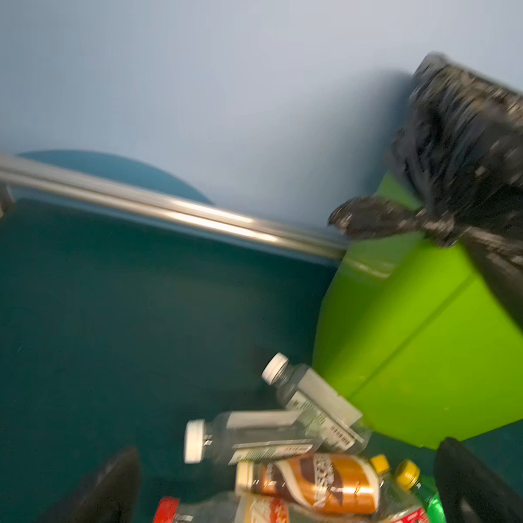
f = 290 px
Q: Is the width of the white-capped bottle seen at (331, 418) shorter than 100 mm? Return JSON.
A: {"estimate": true}
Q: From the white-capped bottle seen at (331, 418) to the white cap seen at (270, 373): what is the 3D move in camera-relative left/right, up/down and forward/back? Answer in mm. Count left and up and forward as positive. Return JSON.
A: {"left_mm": 77, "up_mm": 43, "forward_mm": 32}
